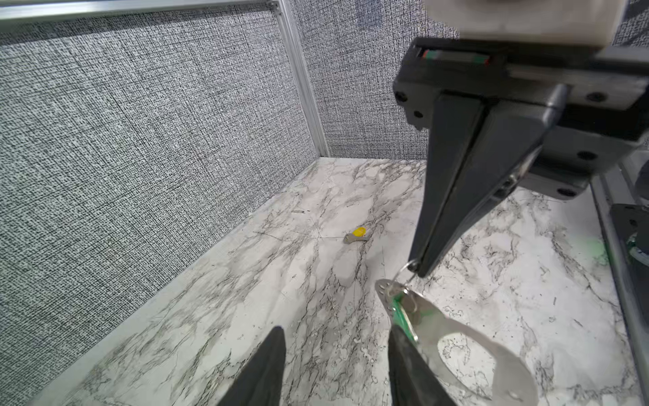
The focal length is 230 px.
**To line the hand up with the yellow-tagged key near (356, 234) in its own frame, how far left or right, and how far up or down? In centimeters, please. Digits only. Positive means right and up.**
[5.1, -16.7]

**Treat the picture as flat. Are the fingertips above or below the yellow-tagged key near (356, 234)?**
below

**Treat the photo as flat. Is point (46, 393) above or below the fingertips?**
below

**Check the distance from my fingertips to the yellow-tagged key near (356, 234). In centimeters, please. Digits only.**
37.6

